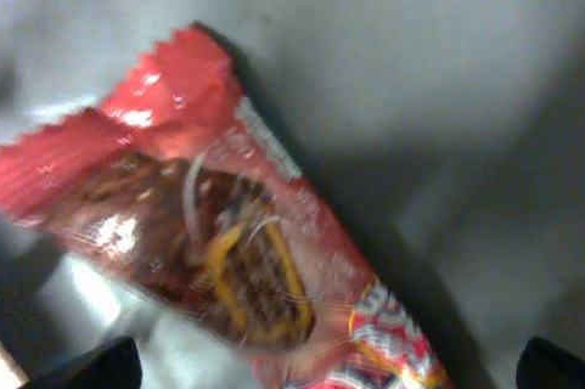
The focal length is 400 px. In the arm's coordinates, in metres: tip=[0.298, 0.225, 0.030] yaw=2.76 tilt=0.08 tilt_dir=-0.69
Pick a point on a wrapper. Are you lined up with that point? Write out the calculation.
Wrapper: pixel (161, 184)
Where the gripper would land: (322, 359)
Error right in the image ≈ -0.031 m
Error up in the image ≈ 0.045 m
Image right, in the arm's axes = (cos(yaw), sin(yaw)) = (cos(2.76), sin(2.76)) = (-0.928, 0.372)
Image up, in the arm's axes = (-sin(yaw), cos(yaw)) = (-0.372, -0.928)
Move = error right * image right + error up * image up = -0.031 * (-0.928, 0.372) + 0.045 * (-0.372, -0.928) = (0.012, -0.053) m
New position = tip + move = (0.298, 0.225) + (0.012, -0.053) = (0.310, 0.172) m
Distance to move = sqrt(0.012^2 + (-0.053)^2) = 0.054 m
Lined up (within 0.02 m)? 0.054 >= 0.02, so no
